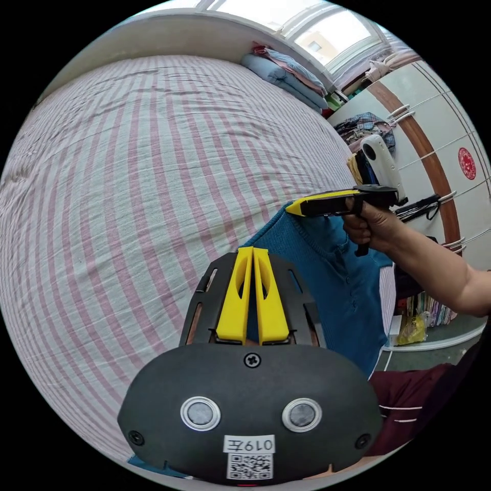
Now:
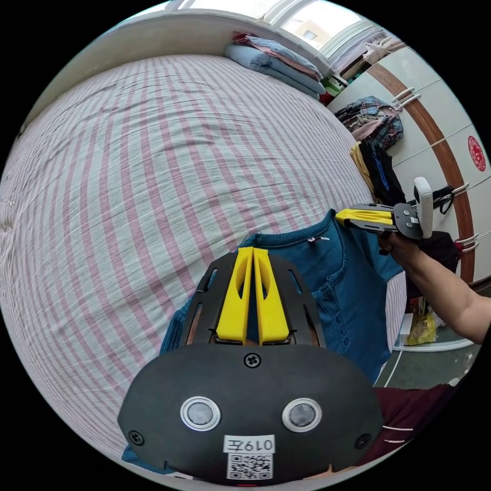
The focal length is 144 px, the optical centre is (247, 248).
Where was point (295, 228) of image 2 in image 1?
hidden
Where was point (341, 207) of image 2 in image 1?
hidden
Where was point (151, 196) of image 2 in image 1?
[222, 162]
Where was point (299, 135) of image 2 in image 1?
[311, 144]
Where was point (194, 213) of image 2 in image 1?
[254, 181]
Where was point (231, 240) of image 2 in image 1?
[279, 204]
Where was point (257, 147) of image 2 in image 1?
[286, 148]
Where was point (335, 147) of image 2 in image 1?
[336, 157]
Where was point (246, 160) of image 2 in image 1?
[281, 156]
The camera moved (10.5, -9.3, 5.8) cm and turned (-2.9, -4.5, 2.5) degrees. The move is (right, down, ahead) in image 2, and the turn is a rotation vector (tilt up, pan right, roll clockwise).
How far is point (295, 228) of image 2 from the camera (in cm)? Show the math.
Same point in image 1: hidden, so can't triangulate
Depth by eye: about 25.7 cm
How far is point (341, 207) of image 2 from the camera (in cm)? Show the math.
Same point in image 1: hidden, so can't triangulate
Depth by eye: about 35.3 cm
